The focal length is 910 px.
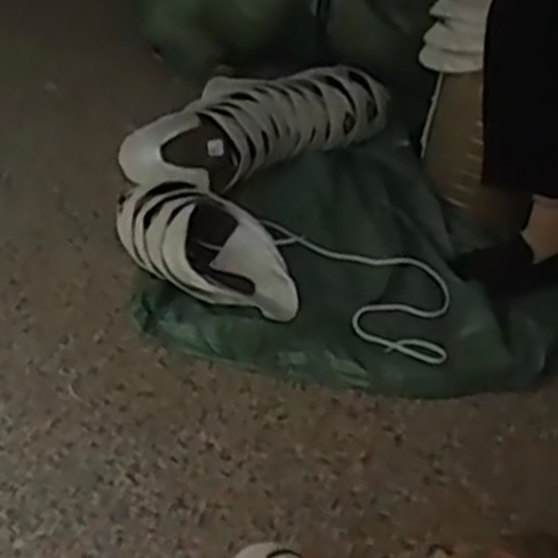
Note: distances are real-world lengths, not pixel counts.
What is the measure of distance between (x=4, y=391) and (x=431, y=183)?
0.773 meters

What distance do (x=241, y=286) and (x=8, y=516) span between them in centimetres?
47.1

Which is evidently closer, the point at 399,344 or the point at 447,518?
the point at 447,518

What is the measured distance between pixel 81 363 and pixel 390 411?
1.366ft

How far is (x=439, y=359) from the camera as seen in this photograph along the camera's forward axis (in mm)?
1264

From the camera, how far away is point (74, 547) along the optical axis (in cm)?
100.2

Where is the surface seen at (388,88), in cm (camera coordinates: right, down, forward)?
(20.6, -36.1, 173.6)

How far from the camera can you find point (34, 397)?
1169 millimetres

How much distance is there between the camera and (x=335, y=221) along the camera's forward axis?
146.6 centimetres

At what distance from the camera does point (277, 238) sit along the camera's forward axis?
1412 millimetres

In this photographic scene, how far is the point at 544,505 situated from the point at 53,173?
0.943m

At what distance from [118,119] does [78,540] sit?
3.098 feet

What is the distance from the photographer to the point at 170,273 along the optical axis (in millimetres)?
1314

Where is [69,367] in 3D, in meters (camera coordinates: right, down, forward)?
(-0.283, 0.119, 1.214)

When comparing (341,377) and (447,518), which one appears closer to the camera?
(447,518)

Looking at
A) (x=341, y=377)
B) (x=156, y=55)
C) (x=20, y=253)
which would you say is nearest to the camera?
(x=341, y=377)

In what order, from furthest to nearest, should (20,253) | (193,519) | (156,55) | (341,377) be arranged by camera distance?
1. (156,55)
2. (20,253)
3. (341,377)
4. (193,519)

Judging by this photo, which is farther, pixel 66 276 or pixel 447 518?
pixel 66 276

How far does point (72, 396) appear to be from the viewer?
116.8 centimetres

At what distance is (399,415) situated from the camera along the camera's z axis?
3.961 feet

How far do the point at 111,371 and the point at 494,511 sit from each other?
515 millimetres

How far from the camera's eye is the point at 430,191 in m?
1.516

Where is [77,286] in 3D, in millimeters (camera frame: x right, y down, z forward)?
(-301, 11, 1341)
